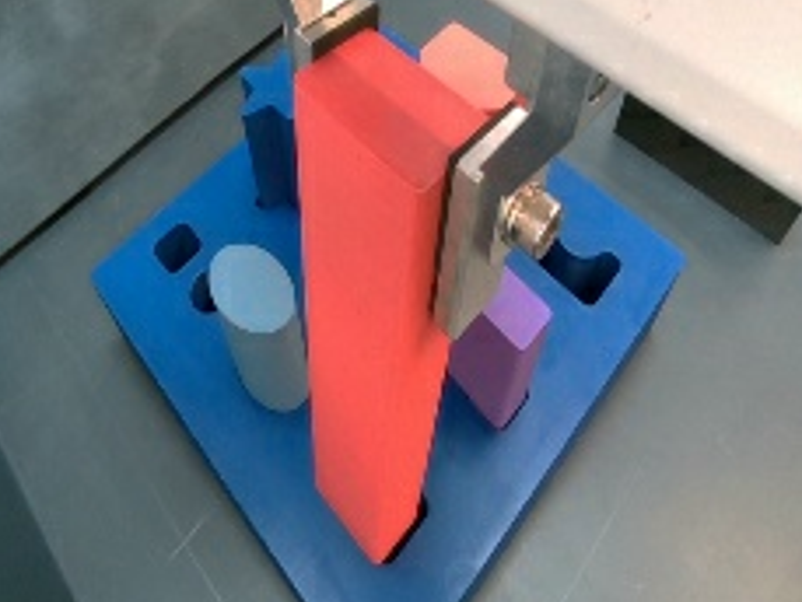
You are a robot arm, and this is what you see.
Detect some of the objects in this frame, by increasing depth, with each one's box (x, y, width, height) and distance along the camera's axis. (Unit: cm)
1. purple block: [448, 270, 105, 160]; 22.6 cm
2. dark blue star block: [242, 28, 178, 182]; 27.4 cm
3. salmon pink block: [420, 24, 98, 92]; 28.2 cm

